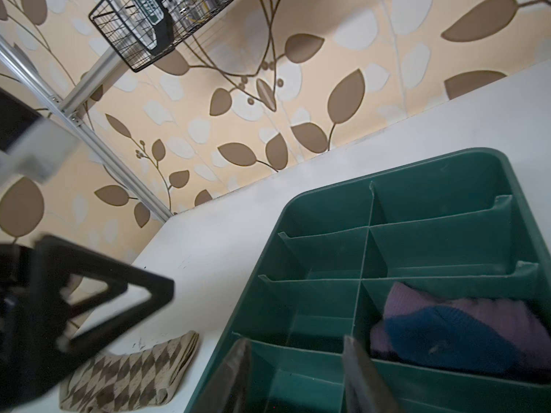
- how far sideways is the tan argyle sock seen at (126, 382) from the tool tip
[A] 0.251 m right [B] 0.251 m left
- [B]
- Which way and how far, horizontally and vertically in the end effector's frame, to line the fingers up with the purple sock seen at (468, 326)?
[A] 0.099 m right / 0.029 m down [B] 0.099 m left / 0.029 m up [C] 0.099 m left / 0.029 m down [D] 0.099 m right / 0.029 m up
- [A]
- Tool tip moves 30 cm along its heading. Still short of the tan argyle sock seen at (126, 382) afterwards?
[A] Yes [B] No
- [B]
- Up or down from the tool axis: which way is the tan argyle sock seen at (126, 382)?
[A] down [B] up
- [A]
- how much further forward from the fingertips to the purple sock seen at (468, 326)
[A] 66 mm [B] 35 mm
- [B]
